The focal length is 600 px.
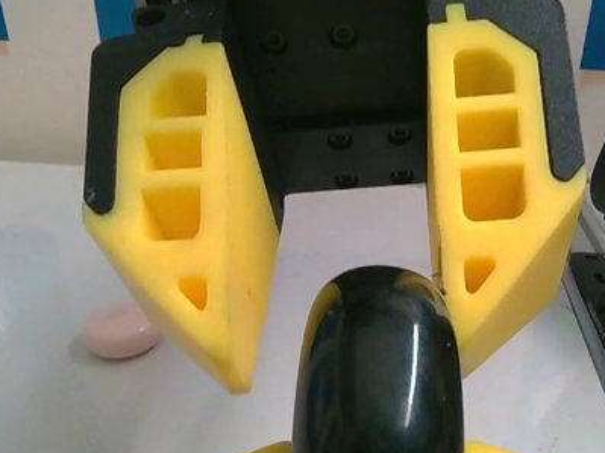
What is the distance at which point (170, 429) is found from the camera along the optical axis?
0.33 m

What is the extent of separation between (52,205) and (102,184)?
1.816 feet

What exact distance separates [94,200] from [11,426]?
0.29 metres

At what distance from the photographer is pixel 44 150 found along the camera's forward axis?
79.0 centimetres

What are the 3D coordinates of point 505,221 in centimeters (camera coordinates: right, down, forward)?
(3.4, -0.1, 9.6)

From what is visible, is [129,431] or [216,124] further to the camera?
[129,431]

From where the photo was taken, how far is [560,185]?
0.316ft

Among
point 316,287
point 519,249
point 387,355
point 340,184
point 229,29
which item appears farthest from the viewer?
point 316,287

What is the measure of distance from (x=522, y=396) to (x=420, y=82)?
0.26 m

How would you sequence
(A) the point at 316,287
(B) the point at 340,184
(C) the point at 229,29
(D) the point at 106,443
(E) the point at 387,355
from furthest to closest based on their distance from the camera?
(A) the point at 316,287 > (D) the point at 106,443 > (B) the point at 340,184 > (C) the point at 229,29 > (E) the point at 387,355

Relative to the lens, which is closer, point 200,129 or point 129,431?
point 200,129

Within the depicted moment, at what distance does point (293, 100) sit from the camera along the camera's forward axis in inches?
5.94

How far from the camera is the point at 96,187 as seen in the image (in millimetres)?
112

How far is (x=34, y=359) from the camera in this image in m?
0.40

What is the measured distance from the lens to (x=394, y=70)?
143mm

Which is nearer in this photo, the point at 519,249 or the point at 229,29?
the point at 519,249

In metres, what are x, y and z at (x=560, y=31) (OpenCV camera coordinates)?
(0.048, -0.036, 0.106)

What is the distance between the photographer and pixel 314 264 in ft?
1.64

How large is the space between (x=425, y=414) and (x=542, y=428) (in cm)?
30.0

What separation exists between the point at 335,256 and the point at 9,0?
502mm

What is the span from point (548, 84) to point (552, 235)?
2.8 cm

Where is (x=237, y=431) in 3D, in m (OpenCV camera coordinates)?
(-0.036, 0.113, 0.330)

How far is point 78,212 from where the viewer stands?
606 millimetres
